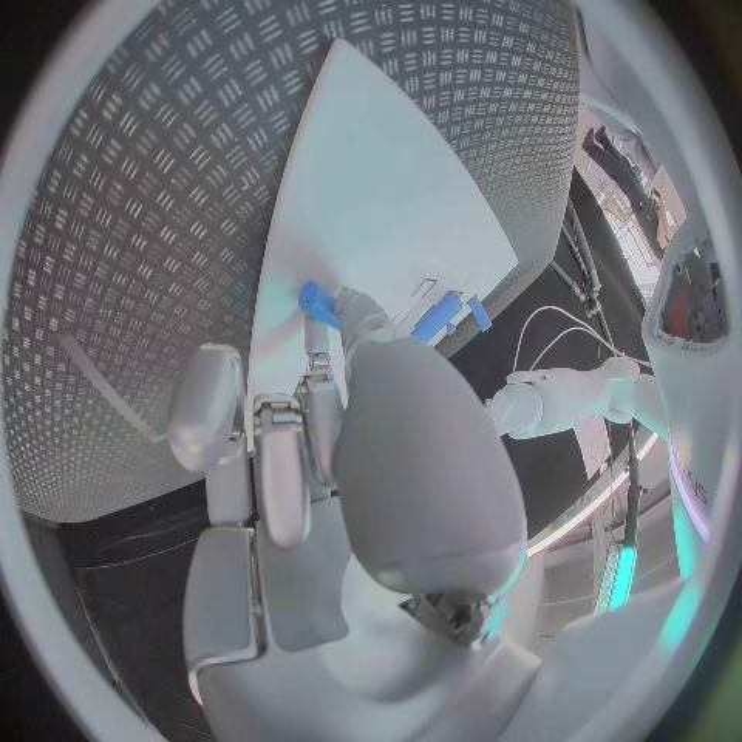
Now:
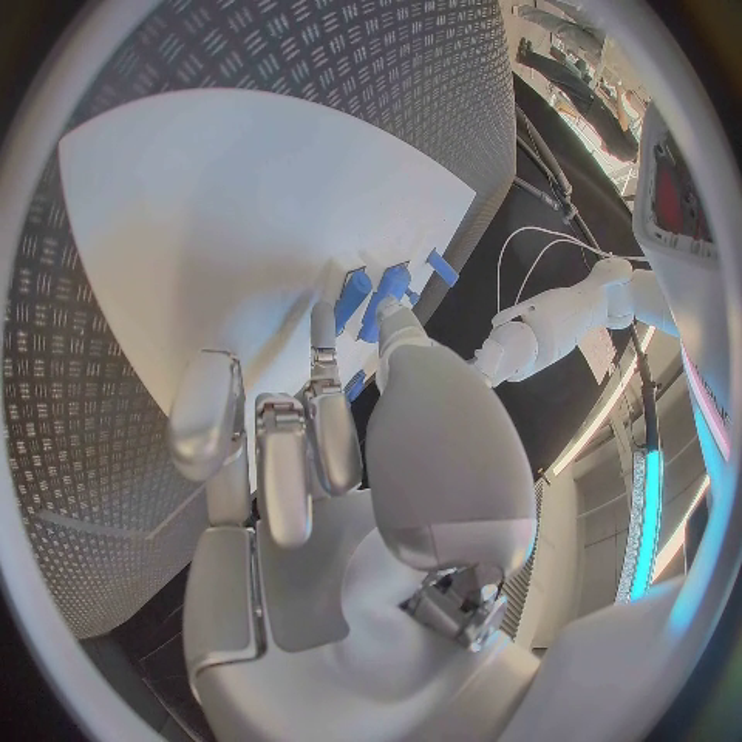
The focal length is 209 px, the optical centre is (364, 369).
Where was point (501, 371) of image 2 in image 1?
[507, 423]
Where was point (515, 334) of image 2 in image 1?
[525, 394]
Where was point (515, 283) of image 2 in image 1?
[533, 353]
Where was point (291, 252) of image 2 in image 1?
[400, 244]
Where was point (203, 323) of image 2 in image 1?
[330, 258]
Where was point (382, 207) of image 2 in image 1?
[457, 244]
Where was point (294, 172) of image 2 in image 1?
[427, 193]
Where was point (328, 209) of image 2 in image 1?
[431, 228]
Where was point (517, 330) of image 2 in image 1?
[527, 391]
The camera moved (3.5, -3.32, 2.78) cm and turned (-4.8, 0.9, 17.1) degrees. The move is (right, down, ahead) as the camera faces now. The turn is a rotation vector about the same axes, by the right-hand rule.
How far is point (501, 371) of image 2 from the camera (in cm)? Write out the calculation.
Match in image 1: (507, 423)
Lens distortion: too large to triangulate
Depth by eye ≈ 30.6 cm
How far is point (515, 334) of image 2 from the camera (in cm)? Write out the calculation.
Match in image 1: (525, 394)
Lens distortion: too large to triangulate
Depth by eye ≈ 29.4 cm
